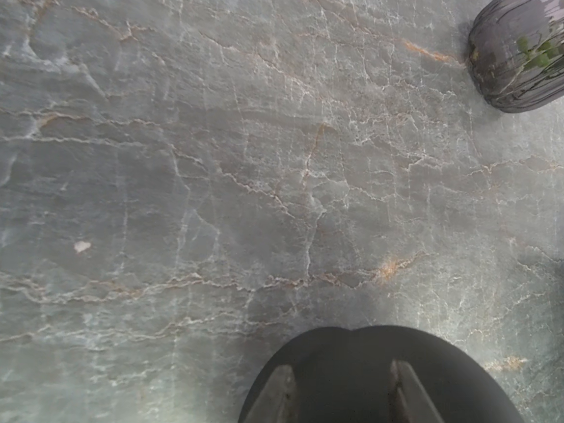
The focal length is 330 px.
The spot at pixel (268, 298) to the spot at pixel (418, 86), how far?
A. 128mm
B. 192mm
B
Distance from camera to the spot at pixel (418, 86) minus distance to the spot at pixel (77, 243): what is it?
A. 165mm
B. 93mm
B
what depth is the spot at pixel (89, 117) at
A. 328mm
B. 668mm
C. 161mm
C
i need the depth for the spot at pixel (206, 30)
A. 88mm
B. 185mm
B
In this image, is the spot at pixel (268, 298) over 80mm away from the camera?
A. No
B. Yes
B
how far away is the spot at pixel (241, 353) from the camera in this shot
A. 86mm
B. 177mm
B
Distance of the spot at pixel (352, 81) from the lens?
A. 222mm
B. 111mm
A
